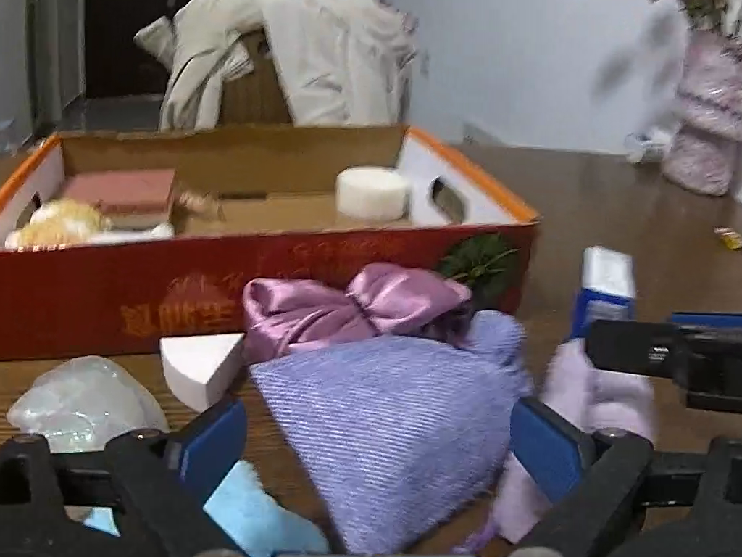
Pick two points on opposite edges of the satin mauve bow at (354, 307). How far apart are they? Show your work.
True span ≈ 11.0 cm
Edge pixels: (246, 321), (470, 294)
Span in the image = √((470 − 246)² + (321 − 294)²) = 226 px
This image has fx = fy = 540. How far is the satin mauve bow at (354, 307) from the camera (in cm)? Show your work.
Distance from the camera = focal length × true span / span in the image = 540 × 11.0 / 226 = 26.3 cm
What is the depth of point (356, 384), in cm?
21.1
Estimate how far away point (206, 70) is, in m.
1.01
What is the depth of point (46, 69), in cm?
312.9
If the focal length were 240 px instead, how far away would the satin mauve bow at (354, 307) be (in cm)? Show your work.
Distance from the camera = focal length × true span / span in the image = 240 × 11.0 / 226 = 11.7 cm
